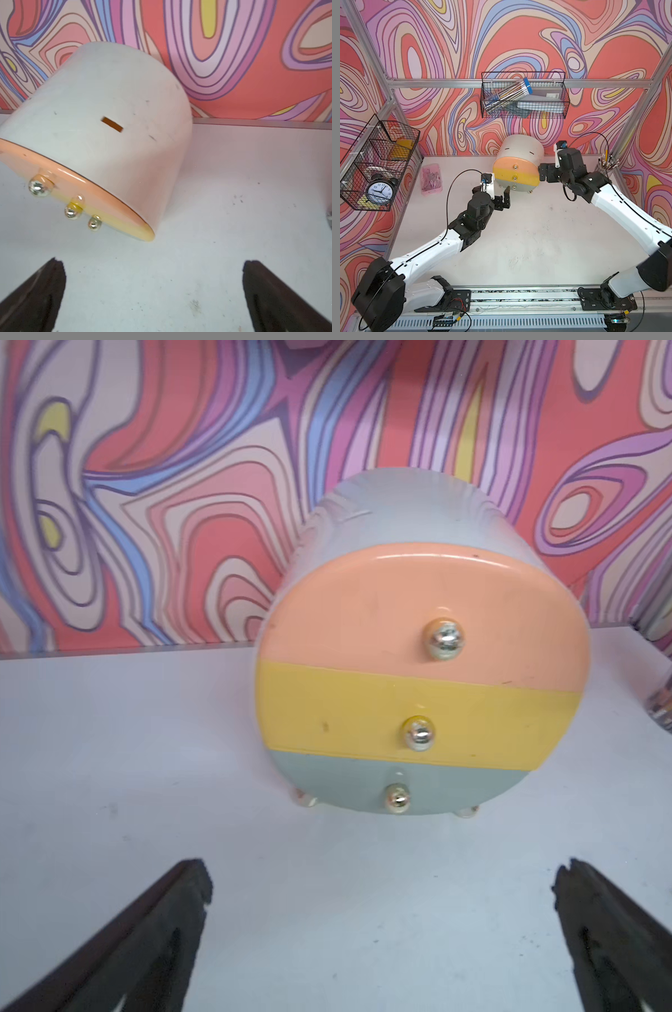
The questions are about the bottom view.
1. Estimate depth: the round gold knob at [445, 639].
7.4 inches
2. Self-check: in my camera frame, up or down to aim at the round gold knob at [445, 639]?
Up
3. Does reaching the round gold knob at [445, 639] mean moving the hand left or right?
Right
